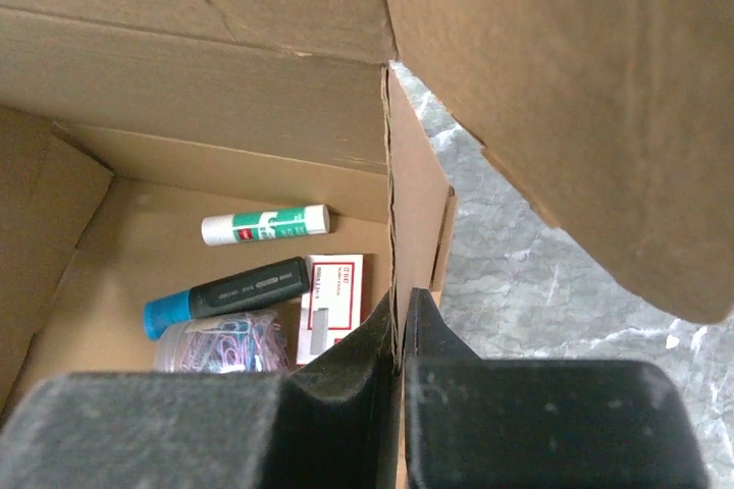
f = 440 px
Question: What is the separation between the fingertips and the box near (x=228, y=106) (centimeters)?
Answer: 11.2cm.

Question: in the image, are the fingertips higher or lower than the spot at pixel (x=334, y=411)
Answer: Higher.

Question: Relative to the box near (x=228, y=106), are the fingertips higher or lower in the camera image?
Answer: Lower.

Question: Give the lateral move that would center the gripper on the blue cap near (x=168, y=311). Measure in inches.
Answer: Left 6.1in.

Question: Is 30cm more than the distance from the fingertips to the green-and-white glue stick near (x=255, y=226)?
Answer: Yes.

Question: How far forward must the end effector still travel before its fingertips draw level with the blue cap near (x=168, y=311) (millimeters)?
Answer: 60mm.

